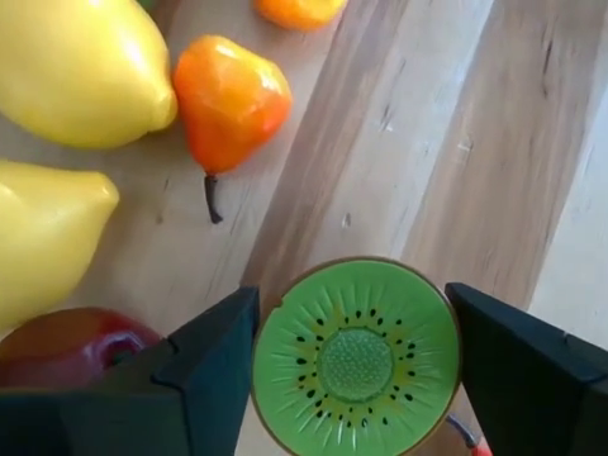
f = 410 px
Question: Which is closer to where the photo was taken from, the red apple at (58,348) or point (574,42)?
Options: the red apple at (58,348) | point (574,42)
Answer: the red apple at (58,348)

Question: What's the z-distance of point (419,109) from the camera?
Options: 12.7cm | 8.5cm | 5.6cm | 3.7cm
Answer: 12.7cm

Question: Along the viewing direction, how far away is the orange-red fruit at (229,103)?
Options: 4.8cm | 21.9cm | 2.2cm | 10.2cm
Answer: 10.2cm

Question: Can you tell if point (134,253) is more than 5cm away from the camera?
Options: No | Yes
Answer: Yes

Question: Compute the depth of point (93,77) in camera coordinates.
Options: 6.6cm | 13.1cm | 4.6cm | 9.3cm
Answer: 9.3cm

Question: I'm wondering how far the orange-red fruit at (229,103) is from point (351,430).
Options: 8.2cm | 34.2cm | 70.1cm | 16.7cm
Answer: 8.2cm

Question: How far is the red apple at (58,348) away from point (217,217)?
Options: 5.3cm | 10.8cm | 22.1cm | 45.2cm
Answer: 5.3cm

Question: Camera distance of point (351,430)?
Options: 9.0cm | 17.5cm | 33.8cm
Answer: 9.0cm

